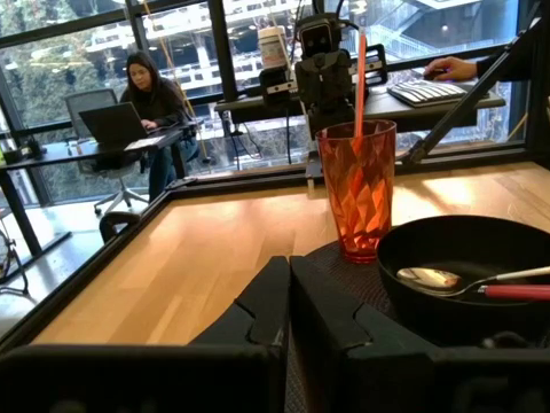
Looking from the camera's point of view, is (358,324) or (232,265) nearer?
(358,324)

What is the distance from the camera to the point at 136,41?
10.386 feet

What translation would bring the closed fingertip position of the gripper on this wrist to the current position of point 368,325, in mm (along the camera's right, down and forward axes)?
(12, 1, -44)

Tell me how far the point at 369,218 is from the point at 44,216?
3794mm

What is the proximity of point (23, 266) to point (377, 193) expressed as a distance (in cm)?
285.6

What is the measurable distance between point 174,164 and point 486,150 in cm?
199.4

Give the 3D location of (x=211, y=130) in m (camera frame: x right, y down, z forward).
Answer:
(-0.577, -0.683, 3.311)

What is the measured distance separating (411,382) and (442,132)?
716mm

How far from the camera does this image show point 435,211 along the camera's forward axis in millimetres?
554

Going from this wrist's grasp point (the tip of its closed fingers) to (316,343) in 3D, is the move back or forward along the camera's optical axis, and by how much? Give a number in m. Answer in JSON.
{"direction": "back", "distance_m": 0.034}

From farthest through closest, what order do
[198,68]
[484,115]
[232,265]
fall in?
[198,68], [484,115], [232,265]

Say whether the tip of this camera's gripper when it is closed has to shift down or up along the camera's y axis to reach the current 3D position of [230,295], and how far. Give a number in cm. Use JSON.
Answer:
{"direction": "down", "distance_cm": 8.2}

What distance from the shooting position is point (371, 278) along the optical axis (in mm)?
414

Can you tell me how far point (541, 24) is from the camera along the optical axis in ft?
1.959

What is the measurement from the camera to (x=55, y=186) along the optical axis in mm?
3505

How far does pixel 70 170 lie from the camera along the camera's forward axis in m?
3.445

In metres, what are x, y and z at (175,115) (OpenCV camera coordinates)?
(-0.715, -0.653, 2.629)

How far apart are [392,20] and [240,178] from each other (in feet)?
8.593

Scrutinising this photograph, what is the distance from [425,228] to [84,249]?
279.1 centimetres

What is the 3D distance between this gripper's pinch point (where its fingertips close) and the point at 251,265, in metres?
0.380

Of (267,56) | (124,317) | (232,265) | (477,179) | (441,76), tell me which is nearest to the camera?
(124,317)

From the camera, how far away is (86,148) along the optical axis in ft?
7.232

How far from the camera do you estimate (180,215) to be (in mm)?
700

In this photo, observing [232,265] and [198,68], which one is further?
[198,68]

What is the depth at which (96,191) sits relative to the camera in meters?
3.503

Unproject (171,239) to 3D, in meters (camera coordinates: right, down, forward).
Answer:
(-0.172, 0.054, 0.602)

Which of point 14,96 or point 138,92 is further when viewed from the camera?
point 14,96
